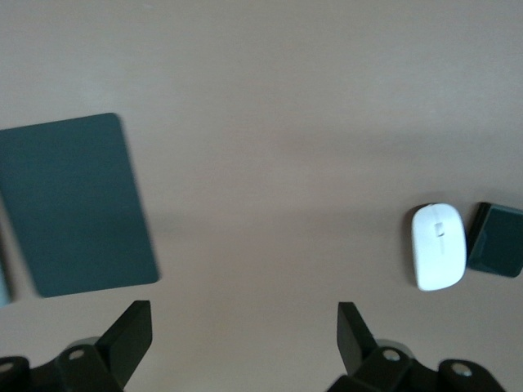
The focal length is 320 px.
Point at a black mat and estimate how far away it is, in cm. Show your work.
Pixel: (77, 203)
Edge pixels: (51, 123), (93, 290)
Apparent size = sqrt((93 - 51)^2 + (290 - 123)^2) = 172 px
True size ≈ 20.6 cm
Depth = focal length * true size / apparent size = 320 * 20.6 / 172 = 38.3 cm
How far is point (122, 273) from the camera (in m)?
0.391
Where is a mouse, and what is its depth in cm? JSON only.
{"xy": [438, 245], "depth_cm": 36.8}
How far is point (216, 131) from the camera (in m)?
0.352
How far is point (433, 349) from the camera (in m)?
0.432
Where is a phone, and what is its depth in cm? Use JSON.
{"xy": [496, 250], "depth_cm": 38.5}
